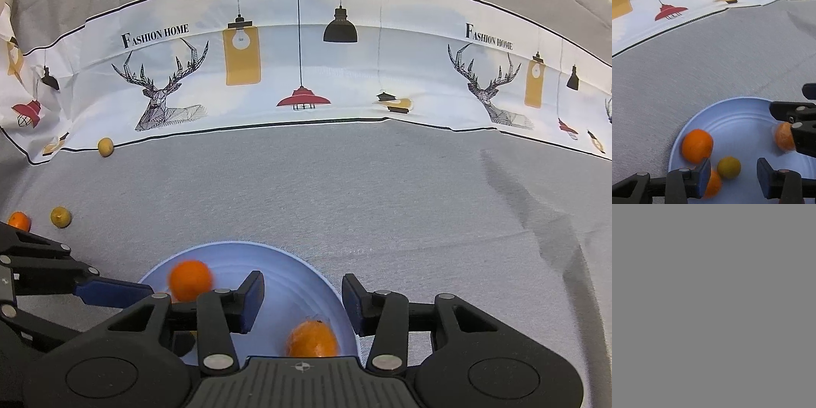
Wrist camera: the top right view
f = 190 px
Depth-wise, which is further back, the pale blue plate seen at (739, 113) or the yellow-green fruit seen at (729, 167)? The pale blue plate
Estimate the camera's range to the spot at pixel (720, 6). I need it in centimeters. Approximately 40.5 cm
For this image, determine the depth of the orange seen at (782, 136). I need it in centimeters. Approximately 21.8 cm
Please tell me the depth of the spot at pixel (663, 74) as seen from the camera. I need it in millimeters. Approximately 293 mm
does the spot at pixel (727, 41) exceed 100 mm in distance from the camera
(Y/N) Y
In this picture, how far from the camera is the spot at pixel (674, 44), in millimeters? Approximately 331 mm
